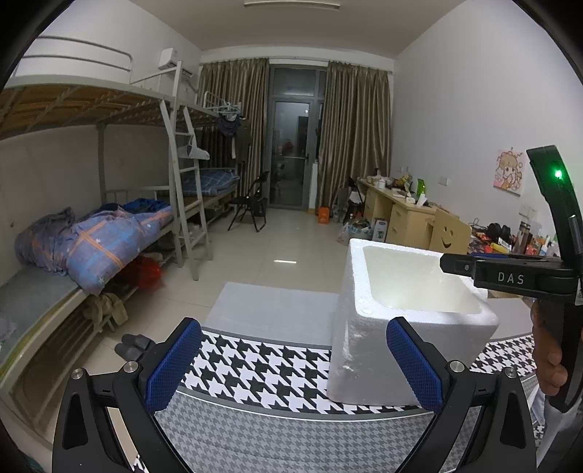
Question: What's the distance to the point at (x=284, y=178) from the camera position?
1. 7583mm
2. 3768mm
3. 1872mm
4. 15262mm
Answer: 2. 3768mm

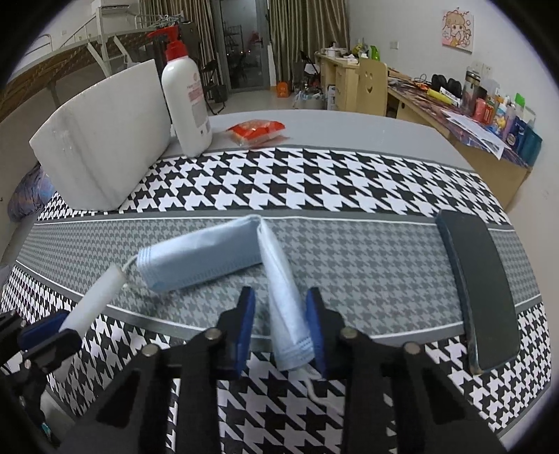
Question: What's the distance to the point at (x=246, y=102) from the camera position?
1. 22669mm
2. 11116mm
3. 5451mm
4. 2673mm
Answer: 4. 2673mm

